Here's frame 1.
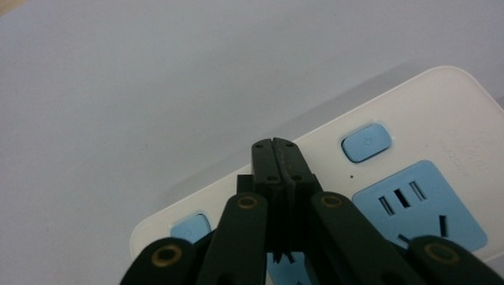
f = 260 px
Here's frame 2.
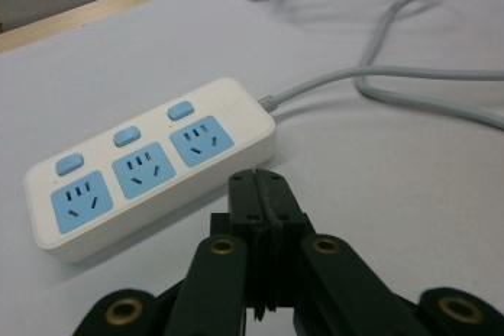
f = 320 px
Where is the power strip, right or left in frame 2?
Left.
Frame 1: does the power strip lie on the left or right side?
Right.
